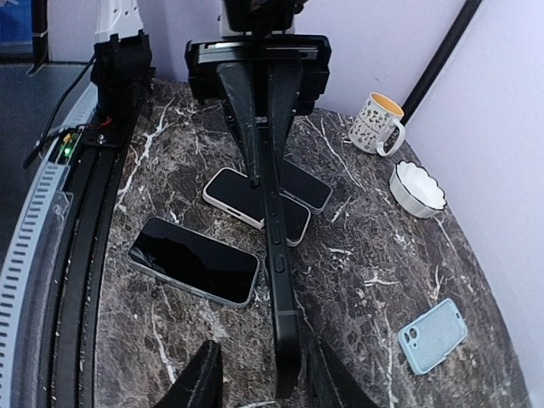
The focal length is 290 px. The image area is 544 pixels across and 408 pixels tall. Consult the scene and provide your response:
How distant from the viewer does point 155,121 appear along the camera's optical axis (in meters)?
0.476

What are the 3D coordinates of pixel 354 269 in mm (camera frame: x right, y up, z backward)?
(130, -93, -401)

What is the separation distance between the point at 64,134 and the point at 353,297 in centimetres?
50.4

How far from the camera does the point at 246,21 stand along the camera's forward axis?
18.0 cm

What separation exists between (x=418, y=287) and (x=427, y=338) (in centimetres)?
9.0

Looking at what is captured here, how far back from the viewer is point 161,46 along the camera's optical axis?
1.834ft

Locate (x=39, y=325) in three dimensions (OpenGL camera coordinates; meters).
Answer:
(-0.229, -0.124, -0.218)

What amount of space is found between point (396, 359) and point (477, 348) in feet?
0.663

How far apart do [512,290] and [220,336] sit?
0.608m

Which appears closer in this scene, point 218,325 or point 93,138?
point 218,325

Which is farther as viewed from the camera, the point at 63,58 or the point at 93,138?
the point at 63,58

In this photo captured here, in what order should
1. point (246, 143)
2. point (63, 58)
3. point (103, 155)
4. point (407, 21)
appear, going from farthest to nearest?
point (407, 21) → point (63, 58) → point (103, 155) → point (246, 143)

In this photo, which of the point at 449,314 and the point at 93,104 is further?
the point at 93,104

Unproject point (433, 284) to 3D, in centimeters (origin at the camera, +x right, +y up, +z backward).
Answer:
(29.3, -13.7, -43.1)

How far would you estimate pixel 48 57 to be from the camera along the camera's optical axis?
49.8 cm

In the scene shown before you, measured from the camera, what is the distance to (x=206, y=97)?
8.43 inches

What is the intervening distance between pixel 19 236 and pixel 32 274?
56 millimetres

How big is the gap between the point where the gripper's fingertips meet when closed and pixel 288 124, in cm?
12.6

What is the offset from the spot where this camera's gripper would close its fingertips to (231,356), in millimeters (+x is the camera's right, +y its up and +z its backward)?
(-34, -106, -180)

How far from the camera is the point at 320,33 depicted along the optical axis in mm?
603

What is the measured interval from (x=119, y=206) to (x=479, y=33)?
0.905m

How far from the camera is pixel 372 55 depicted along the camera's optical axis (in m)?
0.662

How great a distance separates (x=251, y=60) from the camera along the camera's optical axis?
0.170m

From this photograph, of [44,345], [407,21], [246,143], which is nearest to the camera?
[246,143]

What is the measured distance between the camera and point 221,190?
404 mm

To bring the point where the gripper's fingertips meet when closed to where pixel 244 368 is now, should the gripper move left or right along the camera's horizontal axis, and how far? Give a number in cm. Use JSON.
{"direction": "left", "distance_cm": 2.1}

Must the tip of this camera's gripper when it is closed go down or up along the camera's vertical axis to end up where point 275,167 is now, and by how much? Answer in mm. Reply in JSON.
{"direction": "up", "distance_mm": 71}
